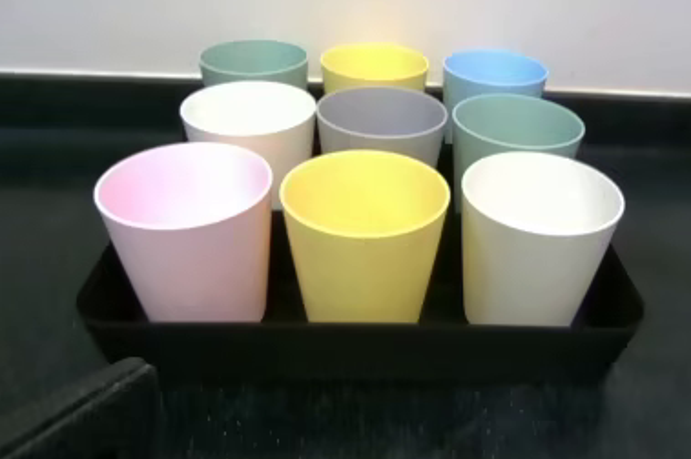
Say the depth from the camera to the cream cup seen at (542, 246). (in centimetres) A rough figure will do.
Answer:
25 cm
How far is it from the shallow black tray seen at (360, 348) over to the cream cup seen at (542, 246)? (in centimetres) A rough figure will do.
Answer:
9 cm
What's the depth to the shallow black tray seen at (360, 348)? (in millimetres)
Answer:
268 mm
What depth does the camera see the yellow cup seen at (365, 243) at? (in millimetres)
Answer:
239 mm
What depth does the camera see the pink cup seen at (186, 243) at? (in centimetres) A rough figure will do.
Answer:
24 cm
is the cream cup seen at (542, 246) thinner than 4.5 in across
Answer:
Yes
